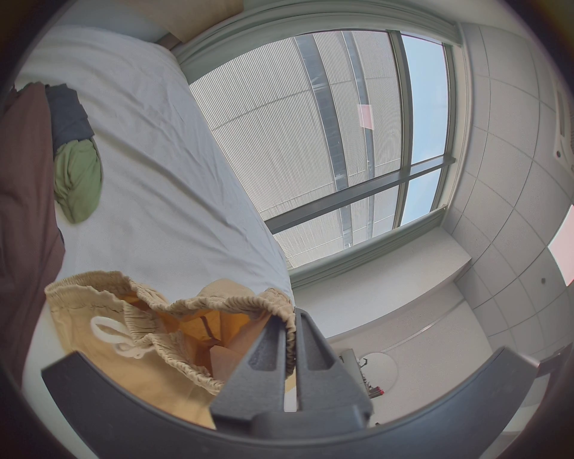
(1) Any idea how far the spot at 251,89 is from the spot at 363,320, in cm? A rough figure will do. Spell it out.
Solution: Two hundred forty-eight centimetres
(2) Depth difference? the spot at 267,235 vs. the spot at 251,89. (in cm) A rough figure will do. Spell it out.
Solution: Forty-seven centimetres
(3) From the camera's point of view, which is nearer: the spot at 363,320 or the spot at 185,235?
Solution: The spot at 185,235
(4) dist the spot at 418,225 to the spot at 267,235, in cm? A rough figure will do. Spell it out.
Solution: Two hundred ten centimetres
